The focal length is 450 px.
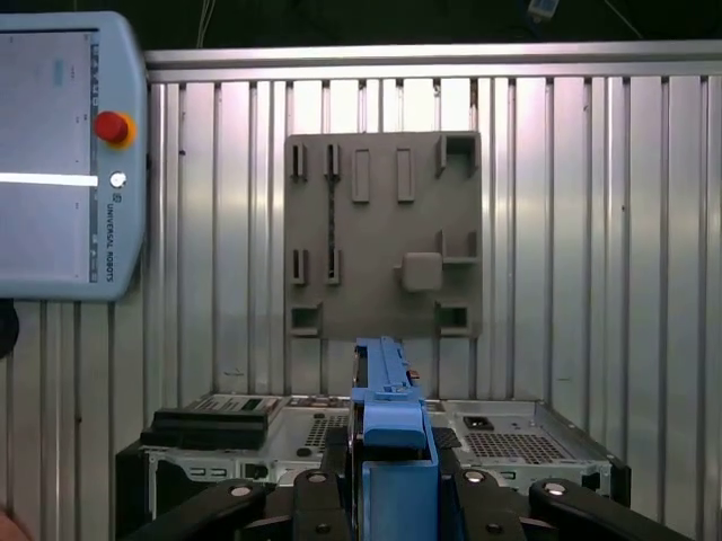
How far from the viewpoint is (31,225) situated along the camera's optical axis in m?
0.466

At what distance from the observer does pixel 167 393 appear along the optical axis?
1.620 feet

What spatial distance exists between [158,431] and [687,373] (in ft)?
1.685

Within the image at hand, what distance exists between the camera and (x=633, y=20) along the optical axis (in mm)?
1271

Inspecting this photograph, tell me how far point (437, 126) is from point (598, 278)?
0.236 meters

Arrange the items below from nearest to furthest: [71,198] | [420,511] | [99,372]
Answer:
[420,511], [71,198], [99,372]

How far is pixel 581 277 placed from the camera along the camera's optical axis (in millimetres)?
470

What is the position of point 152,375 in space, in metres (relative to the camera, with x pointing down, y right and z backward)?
(0.110, -0.230, -0.495)

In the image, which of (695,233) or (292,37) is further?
(292,37)

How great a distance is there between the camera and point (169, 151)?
492mm

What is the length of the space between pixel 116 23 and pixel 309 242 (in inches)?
11.68

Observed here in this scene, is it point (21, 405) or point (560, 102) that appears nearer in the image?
point (560, 102)

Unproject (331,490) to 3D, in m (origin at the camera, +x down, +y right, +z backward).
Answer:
(0.050, -0.007, -0.105)

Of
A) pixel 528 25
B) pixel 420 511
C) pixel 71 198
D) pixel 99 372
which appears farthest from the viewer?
pixel 528 25

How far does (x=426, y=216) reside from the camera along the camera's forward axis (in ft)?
1.540

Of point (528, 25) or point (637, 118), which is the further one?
point (528, 25)

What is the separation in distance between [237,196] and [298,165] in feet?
0.271

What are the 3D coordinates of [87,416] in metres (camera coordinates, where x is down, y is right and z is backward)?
(0.158, -0.307, -0.500)

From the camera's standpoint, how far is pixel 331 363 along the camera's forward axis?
1.582ft

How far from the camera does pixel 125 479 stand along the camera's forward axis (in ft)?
1.034

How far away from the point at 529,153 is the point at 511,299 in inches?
6.15

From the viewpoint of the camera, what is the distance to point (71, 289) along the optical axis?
18.14 inches

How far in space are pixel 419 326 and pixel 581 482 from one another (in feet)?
0.696
